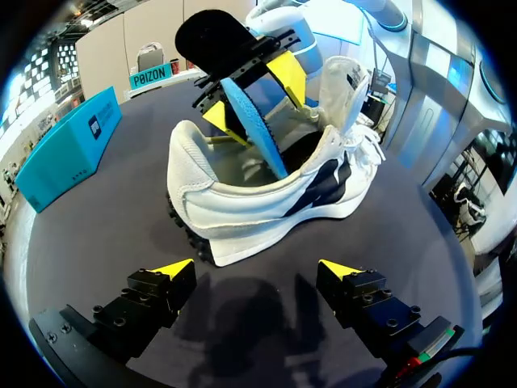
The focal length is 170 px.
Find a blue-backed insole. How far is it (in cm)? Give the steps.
Position in the image: (250, 117)
Endpoints: (246, 132), (264, 122)
Size in the image = √((264 - 246)² + (132 - 122)²) = 21 px
Physical size ≈ 1.3 cm
Depth = focal length · physical size / size in the image = 170 · 1.3 / 21 = 10.5 cm
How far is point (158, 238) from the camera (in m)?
0.17
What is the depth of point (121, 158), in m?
0.27
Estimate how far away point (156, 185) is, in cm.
22.2
